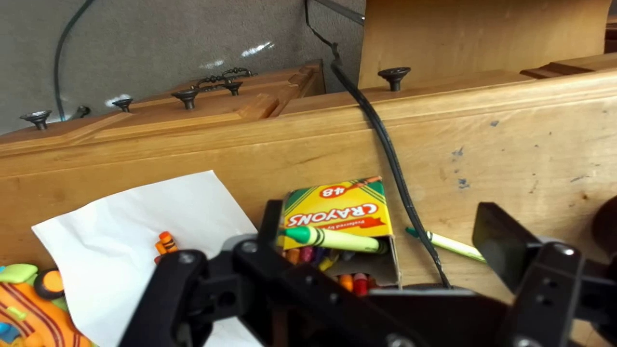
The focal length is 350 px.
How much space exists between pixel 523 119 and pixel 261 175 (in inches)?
7.83

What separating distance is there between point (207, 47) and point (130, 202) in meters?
0.79

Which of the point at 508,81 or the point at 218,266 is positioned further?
the point at 508,81

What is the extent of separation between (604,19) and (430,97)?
0.47m

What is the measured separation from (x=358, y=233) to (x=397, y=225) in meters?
0.10

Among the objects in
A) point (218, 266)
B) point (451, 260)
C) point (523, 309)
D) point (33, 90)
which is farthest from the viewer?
point (33, 90)

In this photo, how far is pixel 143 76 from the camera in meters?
1.03

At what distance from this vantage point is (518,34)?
1.793ft

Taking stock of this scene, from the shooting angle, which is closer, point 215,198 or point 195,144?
point 215,198

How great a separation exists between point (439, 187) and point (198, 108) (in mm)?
260

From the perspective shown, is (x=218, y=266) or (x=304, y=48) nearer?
(x=218, y=266)

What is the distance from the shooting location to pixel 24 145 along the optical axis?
0.35m

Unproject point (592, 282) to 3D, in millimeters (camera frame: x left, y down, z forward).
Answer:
(-86, 33, 109)

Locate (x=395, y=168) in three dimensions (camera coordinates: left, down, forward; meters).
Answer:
(-0.063, -0.004, 0.264)

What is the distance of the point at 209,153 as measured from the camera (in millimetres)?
284

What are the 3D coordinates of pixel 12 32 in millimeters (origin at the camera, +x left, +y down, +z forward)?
(856, -410, 1015)

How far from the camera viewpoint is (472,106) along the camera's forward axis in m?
0.26

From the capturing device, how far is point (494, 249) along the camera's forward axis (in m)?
0.14

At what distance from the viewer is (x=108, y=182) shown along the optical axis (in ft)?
0.99

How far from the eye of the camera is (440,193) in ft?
0.92

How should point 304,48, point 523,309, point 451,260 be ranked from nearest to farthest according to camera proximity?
point 523,309
point 451,260
point 304,48

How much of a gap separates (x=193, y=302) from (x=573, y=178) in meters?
0.29

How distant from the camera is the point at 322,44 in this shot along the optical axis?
94.6cm
